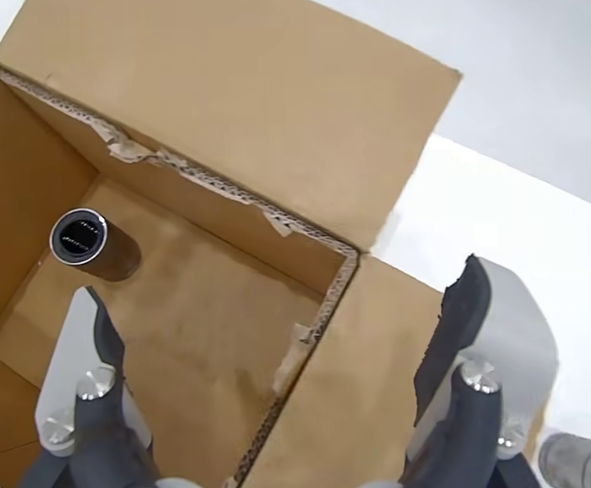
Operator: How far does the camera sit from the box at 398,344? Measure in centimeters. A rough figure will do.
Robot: about 19 cm
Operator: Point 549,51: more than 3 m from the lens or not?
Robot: no
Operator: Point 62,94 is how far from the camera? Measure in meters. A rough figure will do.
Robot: about 0.24 m
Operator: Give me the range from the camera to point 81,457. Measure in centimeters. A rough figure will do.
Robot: about 7 cm
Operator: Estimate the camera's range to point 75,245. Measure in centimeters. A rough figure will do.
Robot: about 32 cm
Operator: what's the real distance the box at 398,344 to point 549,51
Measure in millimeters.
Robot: about 1495 mm
